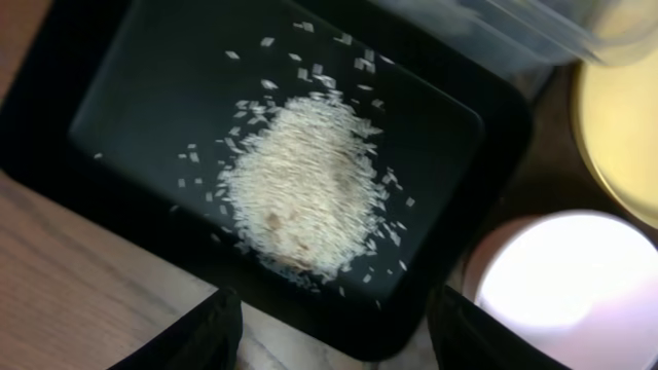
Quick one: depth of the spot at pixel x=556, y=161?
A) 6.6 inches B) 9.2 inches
B
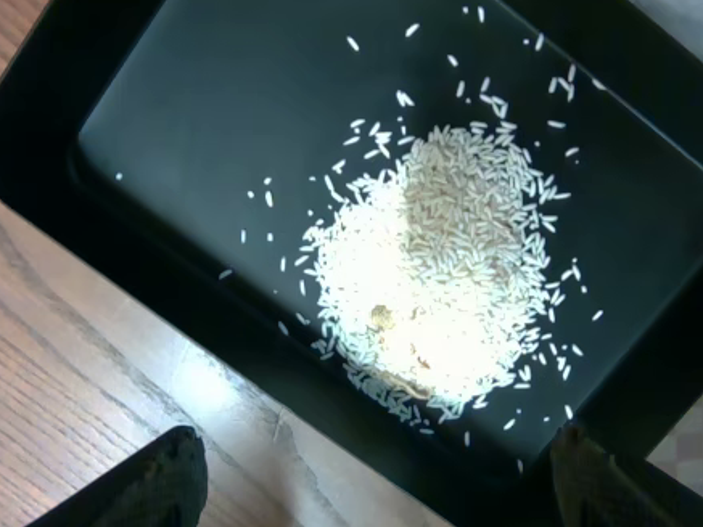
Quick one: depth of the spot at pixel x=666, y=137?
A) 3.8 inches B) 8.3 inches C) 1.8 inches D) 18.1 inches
B
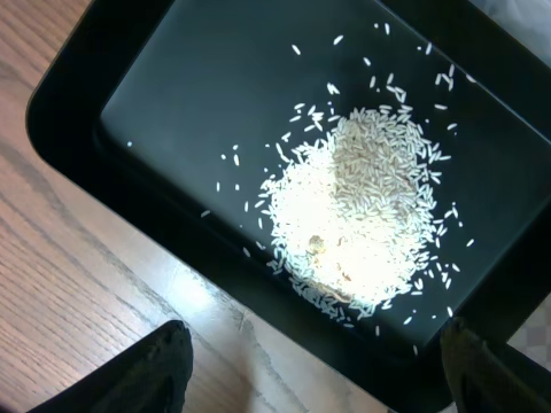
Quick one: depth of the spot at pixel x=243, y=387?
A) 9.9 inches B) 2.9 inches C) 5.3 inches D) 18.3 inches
A
